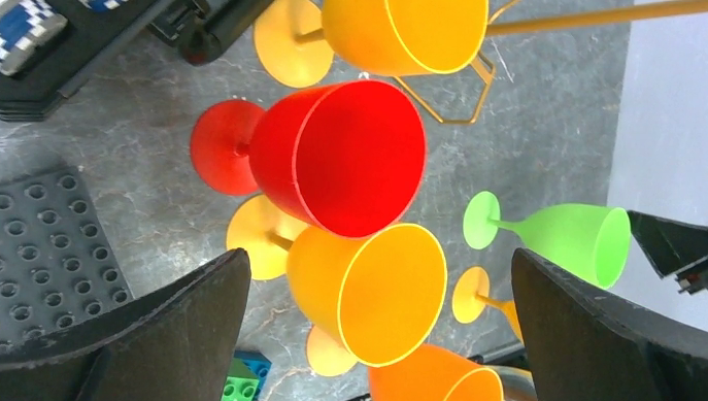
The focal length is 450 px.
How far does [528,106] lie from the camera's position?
0.593 metres

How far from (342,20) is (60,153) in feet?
0.641

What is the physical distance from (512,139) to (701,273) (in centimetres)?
26.4

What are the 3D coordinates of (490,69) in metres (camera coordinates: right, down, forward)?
(0.166, -0.159, 0.528)

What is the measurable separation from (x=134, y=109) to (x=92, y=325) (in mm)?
260

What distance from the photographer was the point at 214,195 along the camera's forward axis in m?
0.354

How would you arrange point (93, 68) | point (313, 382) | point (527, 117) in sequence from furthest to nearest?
point (527, 117), point (313, 382), point (93, 68)

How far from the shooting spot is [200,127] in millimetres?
337

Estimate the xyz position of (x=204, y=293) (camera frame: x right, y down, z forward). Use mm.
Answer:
(-36, 22, 110)

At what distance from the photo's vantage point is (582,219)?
425mm

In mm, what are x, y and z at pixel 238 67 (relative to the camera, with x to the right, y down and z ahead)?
(-88, -103, 351)

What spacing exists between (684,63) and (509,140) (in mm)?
425

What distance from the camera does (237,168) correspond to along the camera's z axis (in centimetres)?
35.7

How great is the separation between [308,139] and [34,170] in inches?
6.62

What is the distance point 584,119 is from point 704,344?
0.727 m

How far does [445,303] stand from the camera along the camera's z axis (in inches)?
21.36

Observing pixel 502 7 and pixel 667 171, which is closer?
pixel 502 7

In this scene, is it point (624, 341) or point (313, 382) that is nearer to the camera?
point (624, 341)

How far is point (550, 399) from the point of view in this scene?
0.351 ft

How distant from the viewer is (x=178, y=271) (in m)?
0.345

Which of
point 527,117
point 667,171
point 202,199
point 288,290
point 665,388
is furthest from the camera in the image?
point 667,171

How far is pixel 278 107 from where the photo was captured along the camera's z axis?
23.2cm
